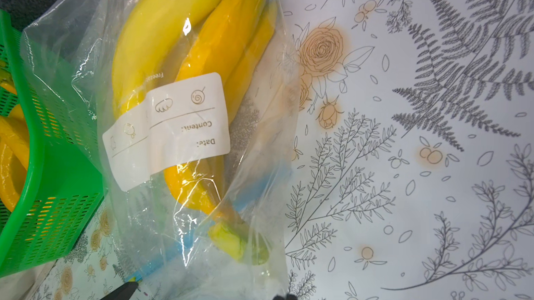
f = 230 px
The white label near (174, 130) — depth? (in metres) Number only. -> 0.162
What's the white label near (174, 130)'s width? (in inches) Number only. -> 2.1
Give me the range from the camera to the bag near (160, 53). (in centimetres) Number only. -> 17.6
